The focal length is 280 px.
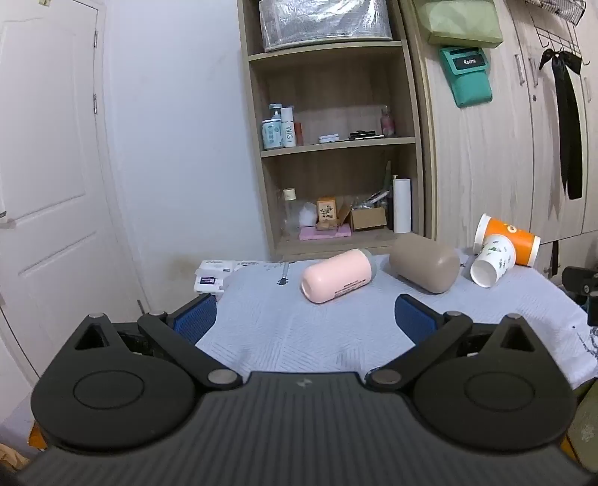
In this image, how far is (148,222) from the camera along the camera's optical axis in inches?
49.71

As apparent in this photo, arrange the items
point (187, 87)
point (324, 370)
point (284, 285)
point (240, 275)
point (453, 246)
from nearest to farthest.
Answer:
point (324, 370), point (284, 285), point (240, 275), point (453, 246), point (187, 87)

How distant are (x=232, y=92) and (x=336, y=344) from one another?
108.4 centimetres

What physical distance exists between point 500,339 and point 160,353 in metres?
0.105

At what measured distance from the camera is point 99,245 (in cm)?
104.9

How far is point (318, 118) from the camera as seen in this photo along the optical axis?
100.2cm

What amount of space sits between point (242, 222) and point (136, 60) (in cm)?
100.0

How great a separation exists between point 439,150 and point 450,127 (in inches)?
3.08

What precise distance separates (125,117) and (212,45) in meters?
0.555

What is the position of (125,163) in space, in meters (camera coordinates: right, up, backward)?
(-0.893, 0.333, -1.169)

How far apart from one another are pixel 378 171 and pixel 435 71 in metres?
0.481

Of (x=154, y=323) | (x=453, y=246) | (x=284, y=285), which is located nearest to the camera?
(x=154, y=323)

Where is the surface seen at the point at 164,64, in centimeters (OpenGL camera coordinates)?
(-64.6, 77.3, -102.1)

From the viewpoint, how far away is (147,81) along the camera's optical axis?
1045mm

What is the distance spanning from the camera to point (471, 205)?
0.717m

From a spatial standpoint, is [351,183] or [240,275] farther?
[351,183]

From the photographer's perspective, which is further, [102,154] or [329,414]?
[102,154]

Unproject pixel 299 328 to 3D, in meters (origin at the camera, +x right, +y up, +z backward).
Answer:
(-0.004, -0.135, -0.367)

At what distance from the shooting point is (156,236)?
50.58 inches

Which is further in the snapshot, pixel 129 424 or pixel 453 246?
pixel 453 246

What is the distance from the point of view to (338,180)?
3.504ft

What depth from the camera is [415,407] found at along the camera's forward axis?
46 millimetres

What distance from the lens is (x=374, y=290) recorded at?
43.7cm
